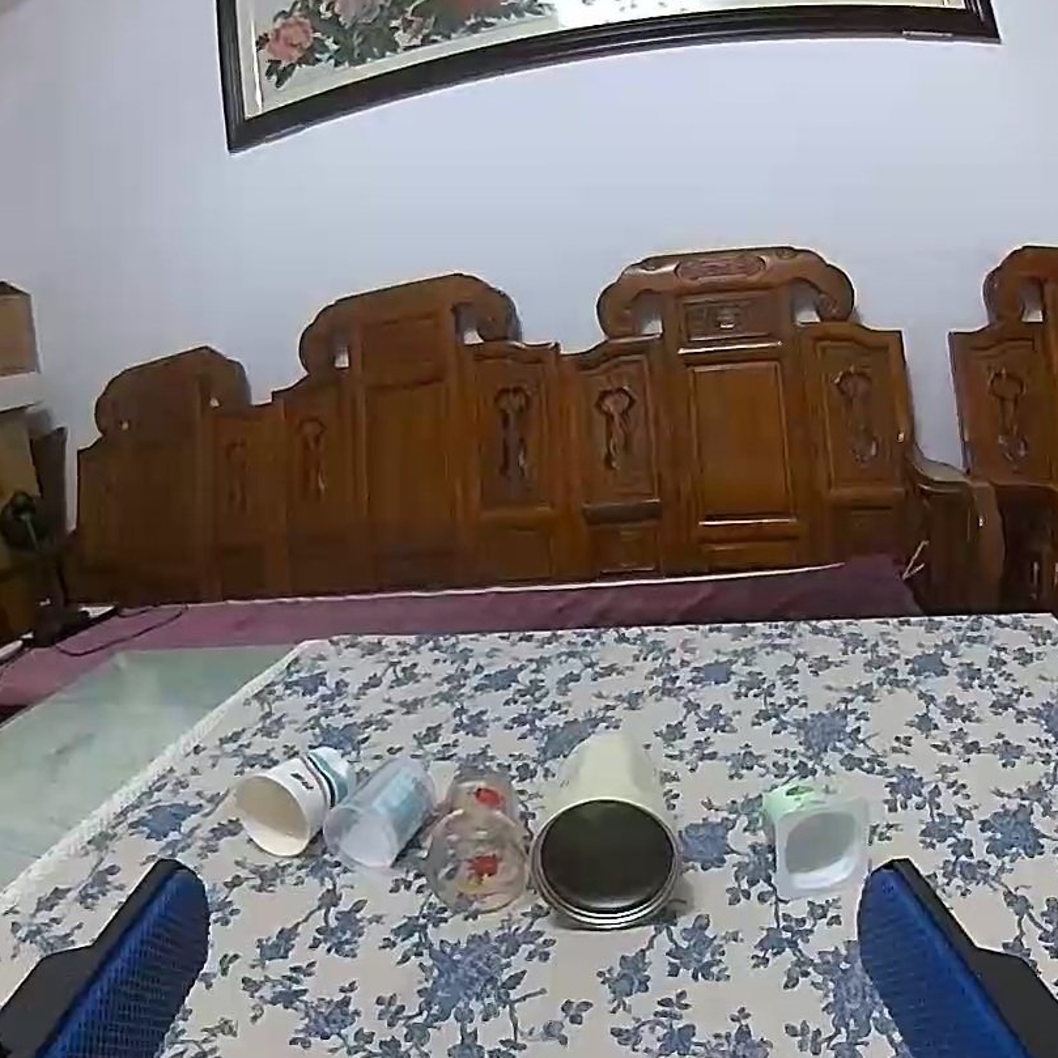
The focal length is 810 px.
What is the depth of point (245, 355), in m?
1.83
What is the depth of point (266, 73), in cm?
154.8
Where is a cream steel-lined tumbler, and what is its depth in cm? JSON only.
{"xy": [608, 832], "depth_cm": 49.2}
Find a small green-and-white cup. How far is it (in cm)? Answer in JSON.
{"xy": [820, 832], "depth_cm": 47.0}
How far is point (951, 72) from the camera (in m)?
1.20
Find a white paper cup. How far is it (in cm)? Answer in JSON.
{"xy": [293, 797], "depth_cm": 58.1}
